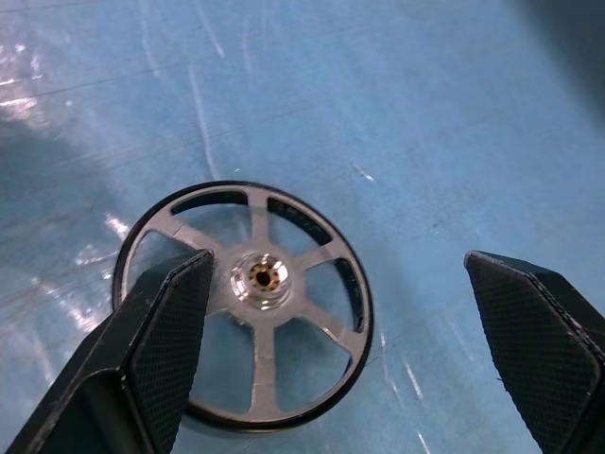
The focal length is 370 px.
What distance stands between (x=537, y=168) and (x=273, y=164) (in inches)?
6.67

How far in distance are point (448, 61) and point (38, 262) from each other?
9.62 inches

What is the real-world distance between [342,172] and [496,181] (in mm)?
98

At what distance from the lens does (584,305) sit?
6.9 centimetres

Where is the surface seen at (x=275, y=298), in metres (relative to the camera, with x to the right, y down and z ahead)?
(-0.007, 0.022, 0.118)

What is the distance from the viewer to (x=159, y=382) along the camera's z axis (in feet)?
0.219

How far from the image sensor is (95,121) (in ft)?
0.489

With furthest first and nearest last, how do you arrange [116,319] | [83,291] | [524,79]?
[524,79], [83,291], [116,319]

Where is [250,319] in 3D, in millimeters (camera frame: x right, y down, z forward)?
(-14, 27, 113)

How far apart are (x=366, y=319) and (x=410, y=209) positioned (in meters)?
0.073

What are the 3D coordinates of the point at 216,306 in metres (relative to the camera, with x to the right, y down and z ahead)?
(-0.024, 0.024, 0.112)

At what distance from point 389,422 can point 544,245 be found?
0.446 ft

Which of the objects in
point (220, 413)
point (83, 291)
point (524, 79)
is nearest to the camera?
point (220, 413)

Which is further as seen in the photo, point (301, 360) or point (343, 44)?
point (343, 44)

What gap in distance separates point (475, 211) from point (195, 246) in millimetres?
152

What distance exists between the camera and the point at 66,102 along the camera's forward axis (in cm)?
14.8

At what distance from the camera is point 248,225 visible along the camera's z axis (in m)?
0.152

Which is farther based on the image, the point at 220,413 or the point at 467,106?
the point at 467,106

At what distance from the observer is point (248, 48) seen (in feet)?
0.612

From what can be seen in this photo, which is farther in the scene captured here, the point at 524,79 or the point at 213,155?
the point at 524,79

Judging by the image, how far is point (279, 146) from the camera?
17.3cm

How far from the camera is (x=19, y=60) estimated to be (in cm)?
14.8

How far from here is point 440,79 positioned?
227 mm
